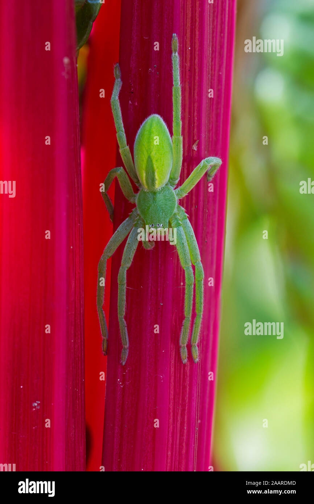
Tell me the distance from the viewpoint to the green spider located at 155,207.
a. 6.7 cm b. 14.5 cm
a. 6.7 cm
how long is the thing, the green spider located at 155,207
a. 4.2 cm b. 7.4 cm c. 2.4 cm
a. 4.2 cm
